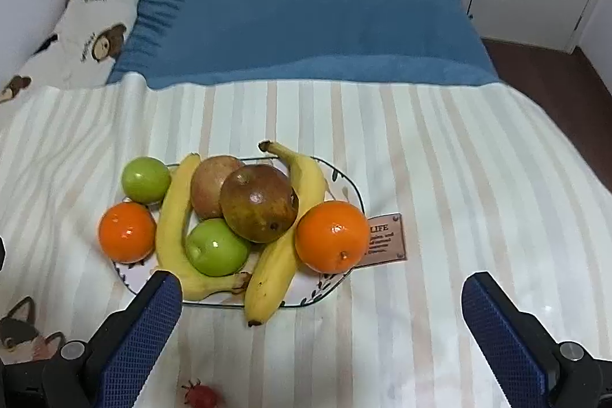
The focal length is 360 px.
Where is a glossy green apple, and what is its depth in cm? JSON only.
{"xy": [215, 250], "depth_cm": 29.0}
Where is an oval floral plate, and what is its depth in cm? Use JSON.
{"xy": [311, 286], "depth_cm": 30.5}
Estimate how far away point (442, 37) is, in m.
1.002
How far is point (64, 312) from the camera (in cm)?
27.3
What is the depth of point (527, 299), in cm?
25.7
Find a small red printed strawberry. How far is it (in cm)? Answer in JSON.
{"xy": [202, 399], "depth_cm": 25.5}
